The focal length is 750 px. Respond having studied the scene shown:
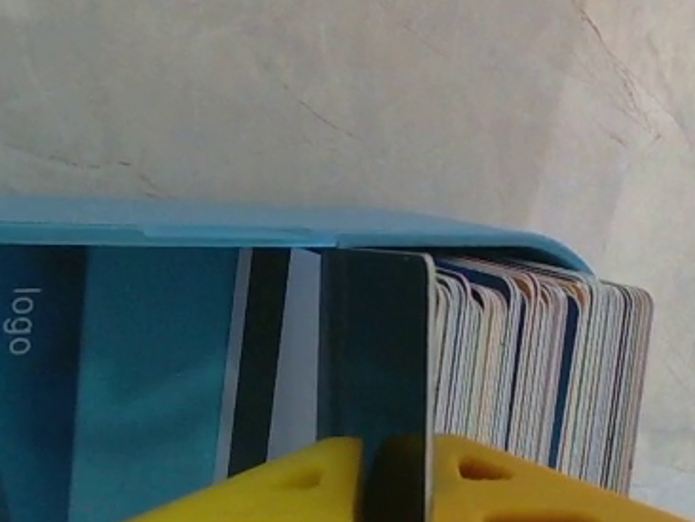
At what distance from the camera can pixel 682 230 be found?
23.8cm

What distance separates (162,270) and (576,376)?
2.96 inches

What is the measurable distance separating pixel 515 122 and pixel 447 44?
0.030 metres

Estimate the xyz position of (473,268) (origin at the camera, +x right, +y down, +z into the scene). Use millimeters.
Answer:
(19, 1, 112)

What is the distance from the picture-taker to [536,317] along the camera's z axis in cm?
11.5

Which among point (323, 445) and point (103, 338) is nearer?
point (323, 445)

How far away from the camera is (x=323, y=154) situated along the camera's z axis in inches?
6.25

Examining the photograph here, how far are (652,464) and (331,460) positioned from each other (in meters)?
0.203

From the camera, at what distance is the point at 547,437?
122 mm

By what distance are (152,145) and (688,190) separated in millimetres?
176

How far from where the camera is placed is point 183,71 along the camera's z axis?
5.46 inches

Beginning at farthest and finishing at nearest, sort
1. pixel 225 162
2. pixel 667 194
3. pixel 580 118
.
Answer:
pixel 667 194 > pixel 580 118 > pixel 225 162

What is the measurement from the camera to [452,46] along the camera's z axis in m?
0.173

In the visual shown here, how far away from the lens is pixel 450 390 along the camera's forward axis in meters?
0.107

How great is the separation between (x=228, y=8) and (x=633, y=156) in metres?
0.133

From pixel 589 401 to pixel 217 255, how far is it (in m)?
0.072

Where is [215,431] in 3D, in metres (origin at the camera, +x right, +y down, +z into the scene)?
(-0.026, 0.033, 0.152)

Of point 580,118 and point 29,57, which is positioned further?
point 580,118

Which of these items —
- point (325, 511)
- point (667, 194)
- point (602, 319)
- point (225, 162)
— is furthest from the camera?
point (667, 194)

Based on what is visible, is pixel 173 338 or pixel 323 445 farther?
pixel 173 338

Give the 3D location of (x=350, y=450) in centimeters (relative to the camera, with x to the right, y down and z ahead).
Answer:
(0.0, 2.2, 8.8)

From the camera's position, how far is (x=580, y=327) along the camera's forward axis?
4.75 inches

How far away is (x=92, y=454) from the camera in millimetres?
139
